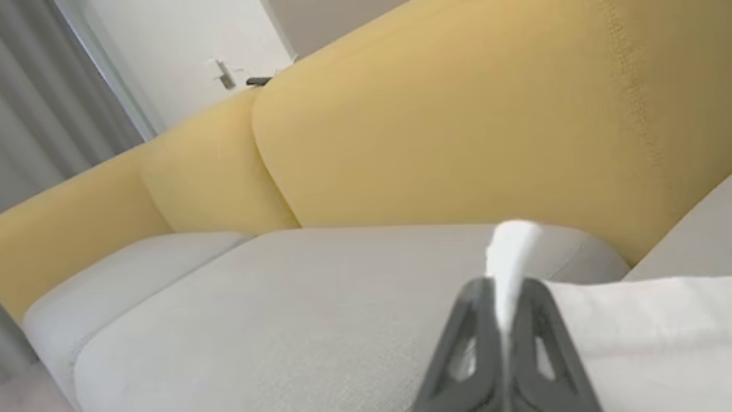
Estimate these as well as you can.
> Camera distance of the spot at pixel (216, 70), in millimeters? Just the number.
2360
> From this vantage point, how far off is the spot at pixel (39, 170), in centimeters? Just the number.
337.3
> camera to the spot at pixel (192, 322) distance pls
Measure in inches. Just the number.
43.3
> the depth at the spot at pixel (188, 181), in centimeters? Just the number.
214.8
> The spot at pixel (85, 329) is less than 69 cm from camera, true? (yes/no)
No
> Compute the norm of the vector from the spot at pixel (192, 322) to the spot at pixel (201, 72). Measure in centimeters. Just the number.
156.3
